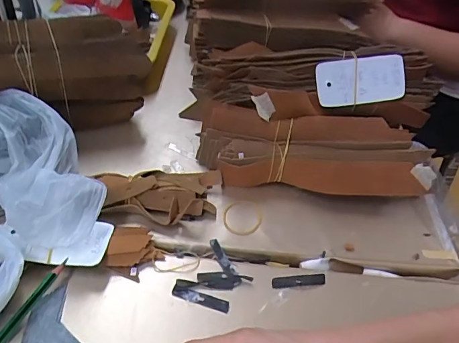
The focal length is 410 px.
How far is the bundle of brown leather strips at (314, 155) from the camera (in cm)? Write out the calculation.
Edges: (200, 137), (431, 157)
True size ≈ 27.4 cm
Size in the image = √((431 − 200)² + (157 − 137)²) = 232 px
Depth = focal length × true size / size in the image = 410 × 27.4 / 232 = 48.4 cm
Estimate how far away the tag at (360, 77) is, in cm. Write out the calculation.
Edges: (315, 86), (405, 75)
True size ≈ 10.7 cm
Size in the image = √((405 − 315)² + (86 − 75)²) = 91 px
Depth = focal length × true size / size in the image = 410 × 10.7 / 91 = 48.2 cm
